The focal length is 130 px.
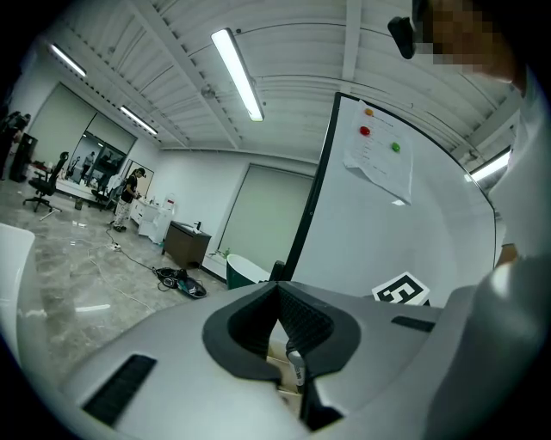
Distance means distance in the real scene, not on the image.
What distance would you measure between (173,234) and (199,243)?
2.020ft

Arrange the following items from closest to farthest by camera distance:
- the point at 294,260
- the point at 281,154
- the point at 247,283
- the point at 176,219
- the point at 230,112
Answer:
the point at 294,260 → the point at 247,283 → the point at 230,112 → the point at 281,154 → the point at 176,219

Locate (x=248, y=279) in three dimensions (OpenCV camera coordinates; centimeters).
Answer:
(-34.6, 77.2, 154.9)

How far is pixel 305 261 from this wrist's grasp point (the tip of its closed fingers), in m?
0.150

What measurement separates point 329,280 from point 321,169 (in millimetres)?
239

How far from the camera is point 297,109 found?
1513 mm

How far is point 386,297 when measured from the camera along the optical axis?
4.80 inches

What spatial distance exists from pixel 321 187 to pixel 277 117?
7.110 ft

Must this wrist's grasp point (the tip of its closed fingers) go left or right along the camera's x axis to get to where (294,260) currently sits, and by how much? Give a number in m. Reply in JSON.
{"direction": "right", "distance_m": 0.028}

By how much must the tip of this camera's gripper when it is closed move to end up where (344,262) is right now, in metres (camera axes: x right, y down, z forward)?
(0.133, 0.034, 0.129)

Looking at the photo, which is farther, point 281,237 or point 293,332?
point 281,237

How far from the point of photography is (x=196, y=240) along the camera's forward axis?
7.250 feet

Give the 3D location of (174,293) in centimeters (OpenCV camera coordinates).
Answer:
(-136.7, 100.6, 135.1)

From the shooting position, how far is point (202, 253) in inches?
95.55

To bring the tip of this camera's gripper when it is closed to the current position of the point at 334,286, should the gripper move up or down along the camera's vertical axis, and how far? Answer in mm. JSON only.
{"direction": "down", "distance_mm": 83}

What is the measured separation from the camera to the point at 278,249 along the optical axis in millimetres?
2356

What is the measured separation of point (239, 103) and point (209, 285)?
10.055 feet

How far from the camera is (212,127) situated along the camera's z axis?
2387 millimetres

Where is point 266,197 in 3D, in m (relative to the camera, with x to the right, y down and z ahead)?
(-0.183, -0.450, 2.589)

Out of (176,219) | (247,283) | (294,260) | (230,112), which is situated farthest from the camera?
(176,219)

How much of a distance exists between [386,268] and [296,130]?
234.3 centimetres

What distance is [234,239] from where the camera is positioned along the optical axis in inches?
100.10

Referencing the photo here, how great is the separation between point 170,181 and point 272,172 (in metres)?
3.055

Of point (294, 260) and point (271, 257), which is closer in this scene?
point (294, 260)

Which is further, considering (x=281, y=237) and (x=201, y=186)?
(x=201, y=186)

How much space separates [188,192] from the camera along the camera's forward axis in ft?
9.551

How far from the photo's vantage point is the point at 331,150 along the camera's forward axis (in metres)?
0.281
